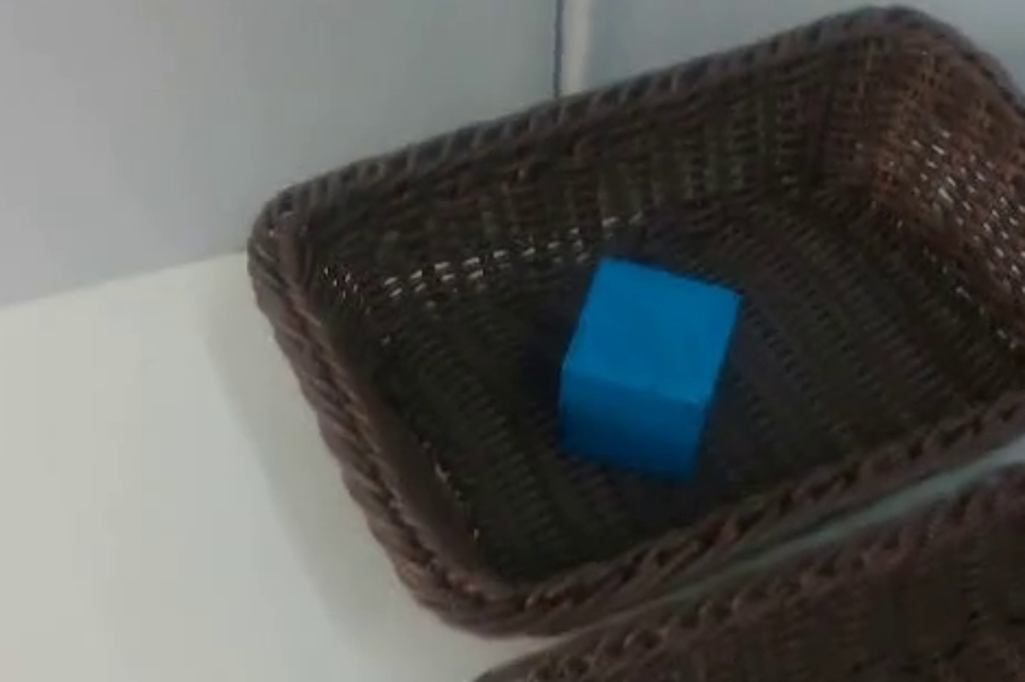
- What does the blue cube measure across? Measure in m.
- 0.050m
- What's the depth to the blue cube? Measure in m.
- 0.439m
